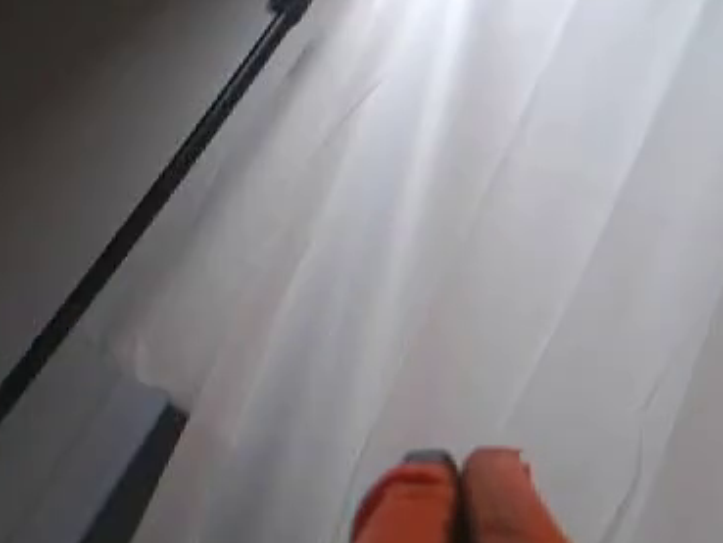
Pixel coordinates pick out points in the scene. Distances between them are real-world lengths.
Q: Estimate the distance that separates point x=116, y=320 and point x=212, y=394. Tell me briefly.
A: I'd say 5.5 in.
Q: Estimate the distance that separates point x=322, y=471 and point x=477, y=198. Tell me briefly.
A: I'd say 11.9 in.
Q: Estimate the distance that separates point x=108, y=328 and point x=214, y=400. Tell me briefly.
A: I'd say 5.8 in.
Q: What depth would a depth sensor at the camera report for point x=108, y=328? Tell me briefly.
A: It's roughly 40.3 in from the lens.
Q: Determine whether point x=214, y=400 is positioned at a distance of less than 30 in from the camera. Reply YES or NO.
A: NO
